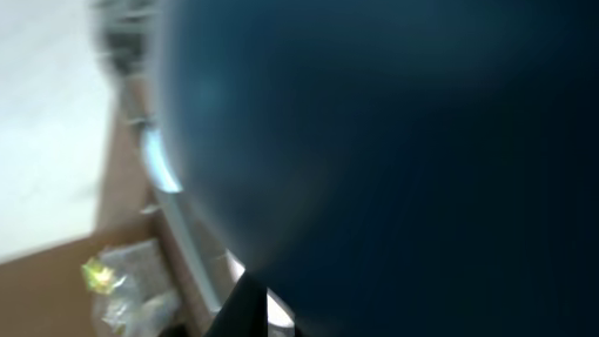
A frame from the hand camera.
Q1. When you look at this picture and think about how far things are from the camera, which would you say is nearer, point (91,62) or point (47,290)?
[A] point (91,62)
[B] point (47,290)
A1. [A] point (91,62)

Q2. Who's closer to the camera, point (17,237) or point (213,255)?
[A] point (17,237)
[B] point (213,255)
A2. [B] point (213,255)

Q3. Between point (133,58) and point (73,242), which is at greater depth?
[A] point (73,242)
[B] point (133,58)
A3. [A] point (73,242)

Q4. the depth at point (12,247)?
[A] 39.7 inches
[B] 86.8 inches
A4. [A] 39.7 inches

